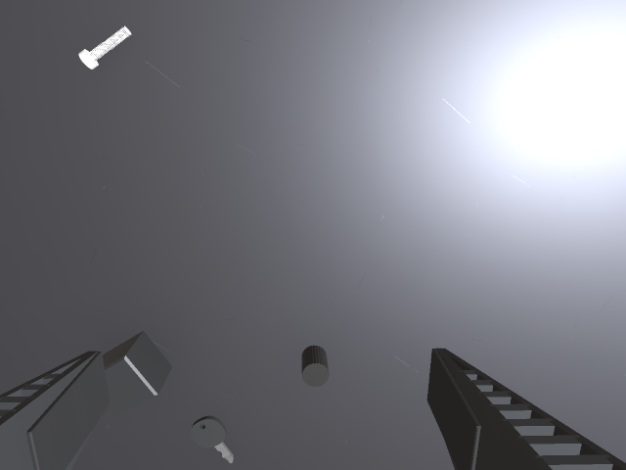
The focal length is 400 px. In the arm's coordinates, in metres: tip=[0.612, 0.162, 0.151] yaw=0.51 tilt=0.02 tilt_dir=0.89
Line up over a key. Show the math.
Key: at (211, 435)
Spot straight below the gripper: (283, 242)
Error right in the image: about -0.052 m
Error up in the image: about -0.140 m
Image right, in the arm's axes = (cos(yaw), sin(yaw)) = (cos(0.51), sin(0.51)) = (0.873, 0.488)
Image up, in the arm's axes = (-sin(yaw), cos(yaw)) = (-0.488, 0.873)
Move = error right * image right + error up * image up = -0.052 * (0.873, 0.488) + (-0.140) * (-0.488, 0.873) = (0.023, -0.148) m
Target = tip + move = (0.612, 0.162) + (0.023, -0.148) = (0.635, 0.014) m
Length of the move = sqrt(0.023^2 + (-0.148)^2) = 0.150 m
Already lined up (within 0.02 m)? 0.150 >= 0.02, so no
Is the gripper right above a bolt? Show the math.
Bolt: at (103, 48)
Spot straight below the gripper: (283, 242)
Error right in the image: about -0.094 m
Error up in the image: about 0.109 m
Image right, in the arm's axes = (cos(yaw), sin(yaw)) = (cos(0.51), sin(0.51)) = (0.873, 0.488)
Image up, in the arm's axes = (-sin(yaw), cos(yaw)) = (-0.488, 0.873)
Move = error right * image right + error up * image up = -0.094 * (0.873, 0.488) + 0.109 * (-0.488, 0.873) = (-0.135, 0.049) m
Target = tip + move = (0.612, 0.162) + (-0.135, 0.049) = (0.477, 0.211) m
Length of the move = sqrt((-0.135)^2 + 0.049^2) = 0.144 m
Lined up (within 0.02 m)? 0.144 >= 0.02, so no
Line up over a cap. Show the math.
Cap: at (314, 366)
Spot straight below the gripper: (283, 242)
Error right in the image: about 0.019 m
Error up in the image: about -0.075 m
Image right, in the arm's axes = (cos(yaw), sin(yaw)) = (cos(0.51), sin(0.51)) = (0.873, 0.488)
Image up, in the arm's axes = (-sin(yaw), cos(yaw)) = (-0.488, 0.873)
Move = error right * image right + error up * image up = 0.019 * (0.873, 0.488) + (-0.075) * (-0.488, 0.873) = (0.053, -0.056) m
Target = tip + move = (0.612, 0.162) + (0.053, -0.056) = (0.665, 0.106) m
Length of the move = sqrt(0.053^2 + (-0.056)^2) = 0.077 m
Already lined up (within 0.02 m)? 0.077 >= 0.02, so no
